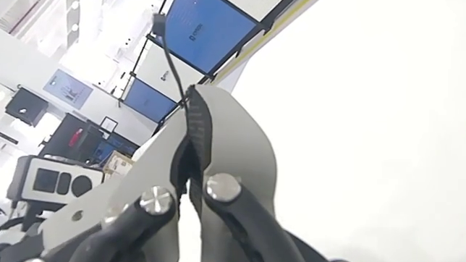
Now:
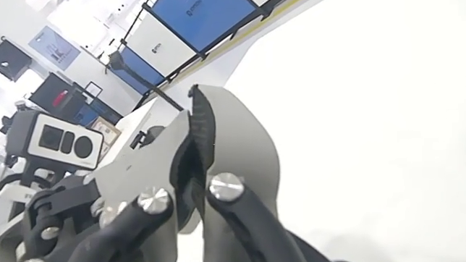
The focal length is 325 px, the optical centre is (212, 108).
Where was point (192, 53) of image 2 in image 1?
[200, 75]
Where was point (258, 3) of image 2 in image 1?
[258, 19]
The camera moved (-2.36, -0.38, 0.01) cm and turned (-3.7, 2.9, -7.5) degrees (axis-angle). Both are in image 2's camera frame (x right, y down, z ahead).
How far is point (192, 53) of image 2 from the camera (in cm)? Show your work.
Match in image 1: (200, 75)
Lens distortion: small
Without the rotation = (200, 75) rotated by (3.7, -2.9, 7.5) degrees = (189, 51)
Parallax in x = 189 − 192 = -3 px, too small to triangulate
Depth by eye ≈ 347.5 cm
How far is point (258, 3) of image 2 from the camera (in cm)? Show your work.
Match in image 1: (258, 19)
Lens distortion: small
Without the rotation = (258, 19) rotated by (3.7, -2.9, 7.5) degrees = (255, 3)
Parallax in x = 255 − 258 = -3 px, too small to triangulate
Depth by eye ≈ 263.9 cm
